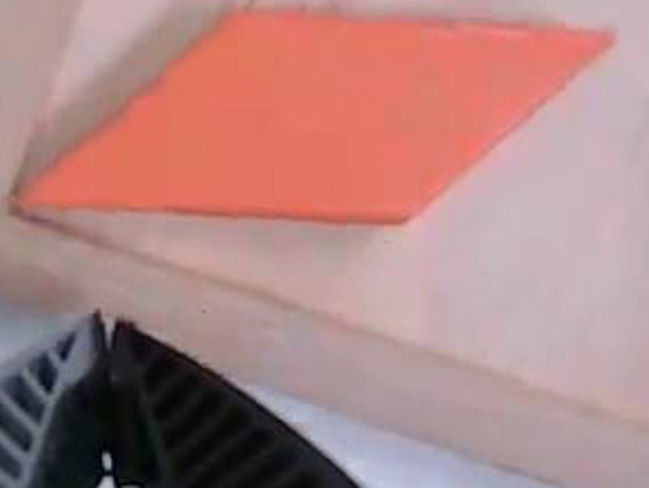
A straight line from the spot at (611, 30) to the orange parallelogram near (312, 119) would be 4.1 cm long.
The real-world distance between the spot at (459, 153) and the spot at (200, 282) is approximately 3.7 cm.
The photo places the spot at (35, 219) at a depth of 13.0 cm.
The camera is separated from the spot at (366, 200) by 13.3 cm.
